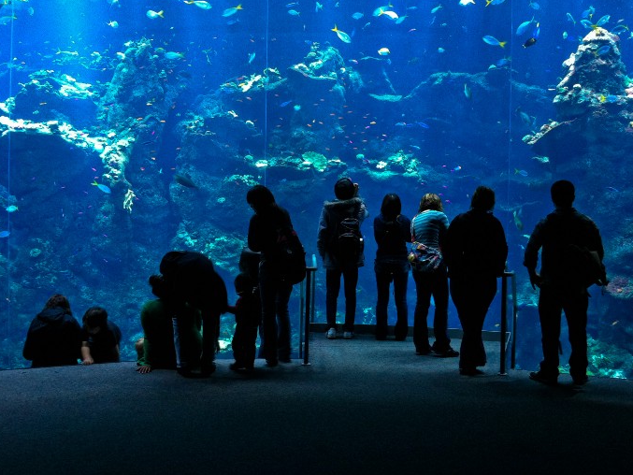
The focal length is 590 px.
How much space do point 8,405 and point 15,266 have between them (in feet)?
73.2

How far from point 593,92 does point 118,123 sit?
19.9m

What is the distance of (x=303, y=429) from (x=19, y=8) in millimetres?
43943

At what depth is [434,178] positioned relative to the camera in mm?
27406

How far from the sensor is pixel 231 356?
21.7m

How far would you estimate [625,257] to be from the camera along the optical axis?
2038 centimetres

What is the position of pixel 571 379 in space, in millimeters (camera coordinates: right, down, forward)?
(2343, 1300, 5449)

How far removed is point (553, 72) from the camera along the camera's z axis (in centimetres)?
3396

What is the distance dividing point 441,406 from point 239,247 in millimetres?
20380

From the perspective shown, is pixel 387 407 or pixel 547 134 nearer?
pixel 387 407

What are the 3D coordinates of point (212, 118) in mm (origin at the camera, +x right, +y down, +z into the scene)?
(-4567, -5246, 26013)

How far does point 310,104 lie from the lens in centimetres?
2633

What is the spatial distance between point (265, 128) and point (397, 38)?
474 inches

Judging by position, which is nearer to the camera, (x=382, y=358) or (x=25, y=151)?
(x=382, y=358)

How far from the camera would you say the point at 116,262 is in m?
25.5

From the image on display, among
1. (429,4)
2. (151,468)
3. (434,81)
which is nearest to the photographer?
(151,468)

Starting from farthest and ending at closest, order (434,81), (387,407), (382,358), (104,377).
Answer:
1. (434,81)
2. (382,358)
3. (104,377)
4. (387,407)

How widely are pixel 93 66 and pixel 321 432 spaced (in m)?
38.8

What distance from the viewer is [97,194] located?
25130 mm

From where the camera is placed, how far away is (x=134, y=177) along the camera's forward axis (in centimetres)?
2553

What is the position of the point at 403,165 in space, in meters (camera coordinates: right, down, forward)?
(3.86, -3.18, 26.28)

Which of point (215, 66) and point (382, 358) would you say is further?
point (215, 66)

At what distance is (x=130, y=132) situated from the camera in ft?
84.7
